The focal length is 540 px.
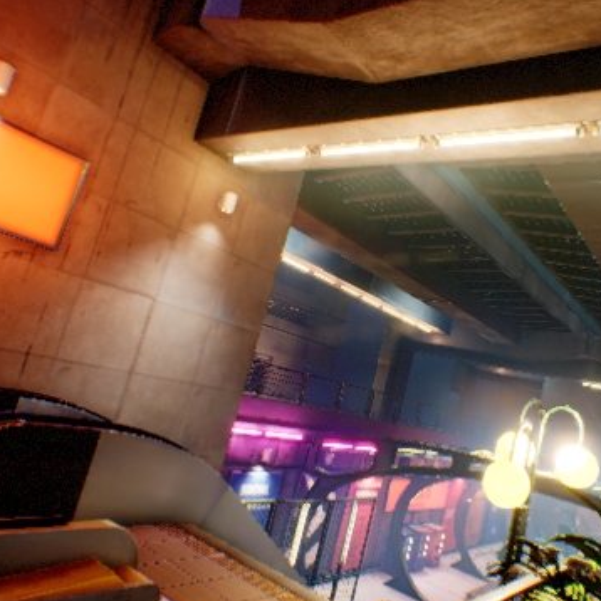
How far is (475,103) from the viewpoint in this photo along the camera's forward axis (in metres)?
7.17

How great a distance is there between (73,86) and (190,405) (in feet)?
21.7

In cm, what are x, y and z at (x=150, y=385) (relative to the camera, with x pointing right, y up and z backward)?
(-297, -171, -1143)

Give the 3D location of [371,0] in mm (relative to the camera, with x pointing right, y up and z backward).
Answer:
(964, 3949, -6935)

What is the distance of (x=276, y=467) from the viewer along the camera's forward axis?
67.6 feet

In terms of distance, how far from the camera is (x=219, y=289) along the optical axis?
12422mm

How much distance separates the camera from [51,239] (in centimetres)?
957

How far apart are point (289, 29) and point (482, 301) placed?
2567 centimetres

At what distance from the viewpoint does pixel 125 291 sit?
426 inches

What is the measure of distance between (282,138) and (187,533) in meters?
6.86

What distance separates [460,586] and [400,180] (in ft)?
68.2

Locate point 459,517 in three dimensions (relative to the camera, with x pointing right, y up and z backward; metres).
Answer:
(9.23, -12.48, -30.18)

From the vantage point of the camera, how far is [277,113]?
9.96 metres

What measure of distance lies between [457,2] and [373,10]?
3.74ft

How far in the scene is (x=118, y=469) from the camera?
6127mm

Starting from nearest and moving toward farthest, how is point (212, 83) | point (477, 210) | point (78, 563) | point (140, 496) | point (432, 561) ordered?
point (78, 563)
point (140, 496)
point (212, 83)
point (477, 210)
point (432, 561)

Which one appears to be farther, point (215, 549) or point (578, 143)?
point (578, 143)

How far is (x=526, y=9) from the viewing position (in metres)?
6.00

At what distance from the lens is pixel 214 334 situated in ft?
40.9

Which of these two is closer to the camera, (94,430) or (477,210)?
(94,430)

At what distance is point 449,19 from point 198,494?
6762mm

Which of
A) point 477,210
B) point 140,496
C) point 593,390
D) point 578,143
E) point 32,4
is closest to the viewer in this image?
point 140,496

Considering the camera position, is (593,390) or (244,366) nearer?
(244,366)
